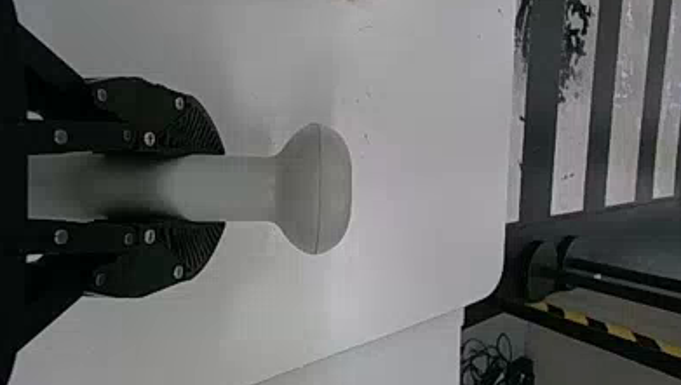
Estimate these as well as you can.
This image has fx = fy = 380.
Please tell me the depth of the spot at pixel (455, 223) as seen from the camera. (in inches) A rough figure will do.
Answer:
15 in
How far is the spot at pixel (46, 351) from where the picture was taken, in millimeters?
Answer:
202 mm
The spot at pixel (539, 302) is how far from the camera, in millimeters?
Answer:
2007 mm
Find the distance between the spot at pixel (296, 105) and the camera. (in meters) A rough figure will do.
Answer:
0.27 m
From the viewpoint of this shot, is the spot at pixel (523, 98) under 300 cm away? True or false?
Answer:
True
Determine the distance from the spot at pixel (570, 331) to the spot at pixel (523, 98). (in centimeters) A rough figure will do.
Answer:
111 cm
